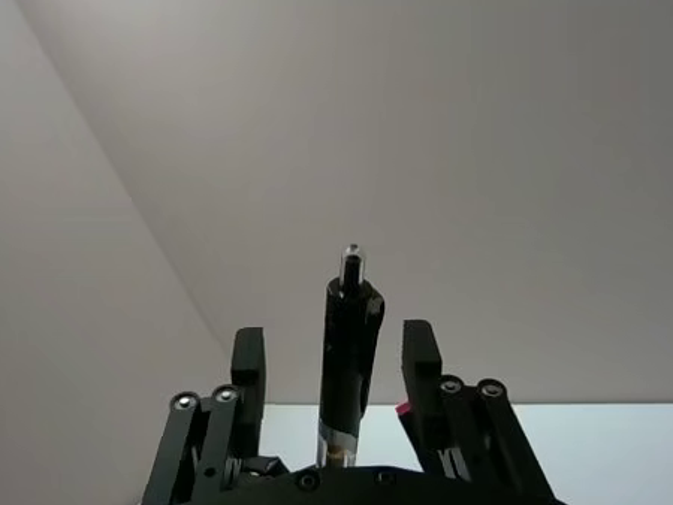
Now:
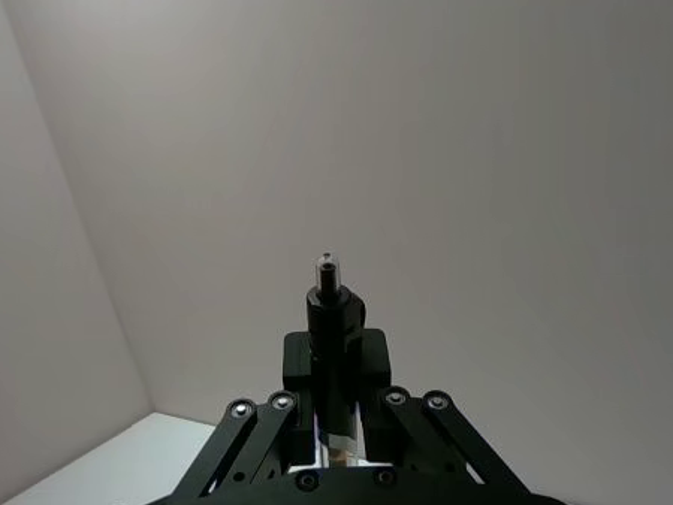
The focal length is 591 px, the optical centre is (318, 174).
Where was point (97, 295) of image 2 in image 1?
[176, 300]
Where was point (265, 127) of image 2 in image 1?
[305, 83]
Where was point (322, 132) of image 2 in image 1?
[363, 70]
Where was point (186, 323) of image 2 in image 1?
[266, 308]
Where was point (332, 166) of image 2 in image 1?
[381, 103]
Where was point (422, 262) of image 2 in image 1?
[494, 179]
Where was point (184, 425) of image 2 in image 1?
[285, 412]
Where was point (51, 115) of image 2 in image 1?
[98, 134]
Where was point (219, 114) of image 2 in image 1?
[256, 83]
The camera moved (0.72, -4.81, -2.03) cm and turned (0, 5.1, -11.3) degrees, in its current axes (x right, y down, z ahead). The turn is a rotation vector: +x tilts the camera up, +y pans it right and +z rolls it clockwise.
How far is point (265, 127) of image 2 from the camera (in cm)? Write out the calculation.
Match in image 1: (305, 83)
Lens distortion: small
Without the rotation = (305, 83) rotated by (0, -5.1, 11.3) degrees = (271, 77)
Parallax in y = 77 - 127 = -50 px
Pixels from centre = 77 - 174 = -97 px
Depth = (focal length * move down - pixels from centre * move ahead) / parallax = (591 * (-4.81) - (-97) * (-2.03)) / (-50) = (-2842.71 - 196.91) / (-50) = -3039.62 / (-50) = 60.8 cm
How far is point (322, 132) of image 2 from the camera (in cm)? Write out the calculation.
Match in image 1: (363, 70)
Lens distortion: small
Without the rotation = (363, 70) rotated by (0, -5.1, 11.3) degrees = (330, 76)
Parallax in y = 76 - 132 = -56 px
Pixels from centre = 76 - 174 = -98 px
Depth = (focal length * move down - pixels from centre * move ahead) / parallax = (591 * (-4.81) - (-98) * (-2.03)) / (-56) = (-2842.71 - 198.94) / (-56) = -3041.65 / (-56) = 54.3 cm
